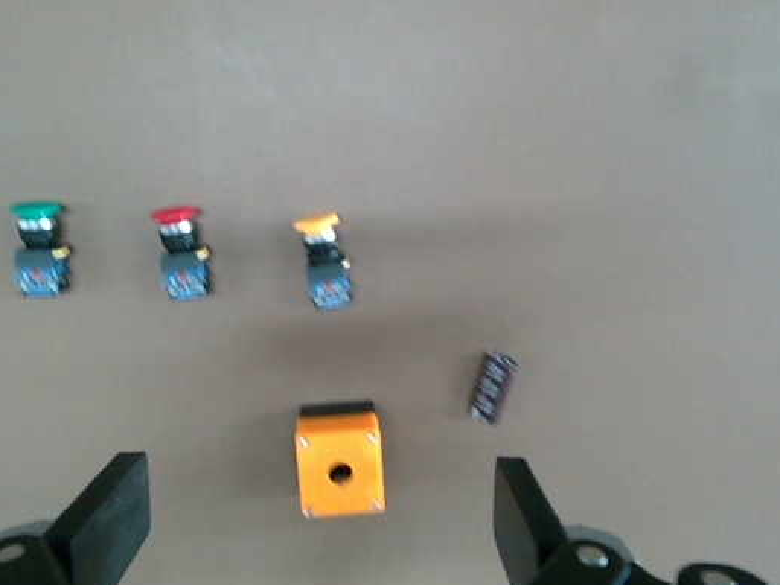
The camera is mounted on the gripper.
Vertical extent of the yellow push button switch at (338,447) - 0.06 m
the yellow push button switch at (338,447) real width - 0.07 m
